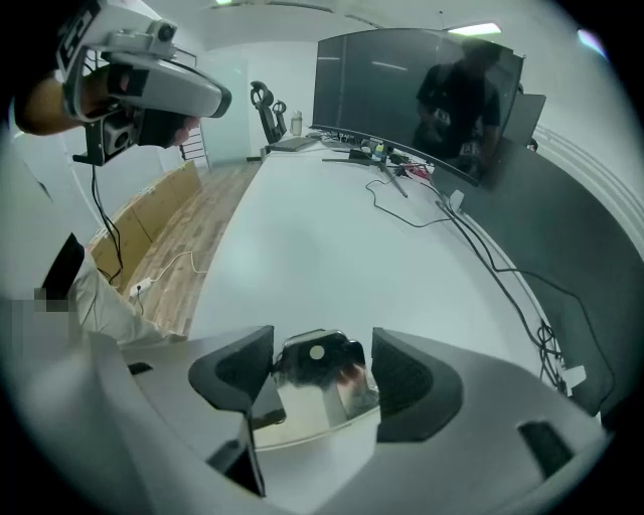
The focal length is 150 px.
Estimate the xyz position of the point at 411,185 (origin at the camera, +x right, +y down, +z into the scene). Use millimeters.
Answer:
(296, -231, 443)

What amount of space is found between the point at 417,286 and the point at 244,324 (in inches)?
7.87

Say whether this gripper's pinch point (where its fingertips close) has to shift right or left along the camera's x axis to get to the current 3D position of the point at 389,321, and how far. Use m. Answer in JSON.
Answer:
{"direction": "right", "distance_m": 0.075}

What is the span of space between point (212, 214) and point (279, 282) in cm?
184.2

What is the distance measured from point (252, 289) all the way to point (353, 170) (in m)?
0.473

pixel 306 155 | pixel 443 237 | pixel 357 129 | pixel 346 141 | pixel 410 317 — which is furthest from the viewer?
pixel 346 141

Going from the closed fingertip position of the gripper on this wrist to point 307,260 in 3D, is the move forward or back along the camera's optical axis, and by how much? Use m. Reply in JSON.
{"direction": "forward", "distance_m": 0.079}

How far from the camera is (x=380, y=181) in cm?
41.1

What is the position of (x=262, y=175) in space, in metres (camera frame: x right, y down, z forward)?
(-0.165, -0.215, 0.371)

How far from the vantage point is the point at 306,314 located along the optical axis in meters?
0.139

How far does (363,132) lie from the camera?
1.324 feet

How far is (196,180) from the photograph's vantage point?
1.824 meters

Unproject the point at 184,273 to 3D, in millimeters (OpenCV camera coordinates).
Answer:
(-1105, 151, 962)

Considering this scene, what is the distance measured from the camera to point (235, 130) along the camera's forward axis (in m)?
2.292

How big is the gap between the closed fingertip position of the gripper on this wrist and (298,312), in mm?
37

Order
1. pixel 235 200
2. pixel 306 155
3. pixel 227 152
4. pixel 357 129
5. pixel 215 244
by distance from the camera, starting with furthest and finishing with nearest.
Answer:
pixel 227 152, pixel 235 200, pixel 215 244, pixel 306 155, pixel 357 129

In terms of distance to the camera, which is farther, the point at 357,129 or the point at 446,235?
the point at 357,129

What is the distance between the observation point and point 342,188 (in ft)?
1.128

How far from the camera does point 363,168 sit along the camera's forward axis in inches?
19.29

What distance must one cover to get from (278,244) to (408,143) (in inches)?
17.35

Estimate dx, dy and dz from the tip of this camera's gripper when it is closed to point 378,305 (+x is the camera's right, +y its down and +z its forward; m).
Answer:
(0.067, 0.001, 0.045)

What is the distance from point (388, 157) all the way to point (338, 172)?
29.0 cm

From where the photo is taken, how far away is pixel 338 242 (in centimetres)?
21.2

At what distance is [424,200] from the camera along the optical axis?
369 millimetres

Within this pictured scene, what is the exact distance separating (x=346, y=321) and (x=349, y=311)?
1.1 cm

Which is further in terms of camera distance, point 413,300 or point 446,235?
point 446,235

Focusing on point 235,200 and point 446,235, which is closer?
point 446,235
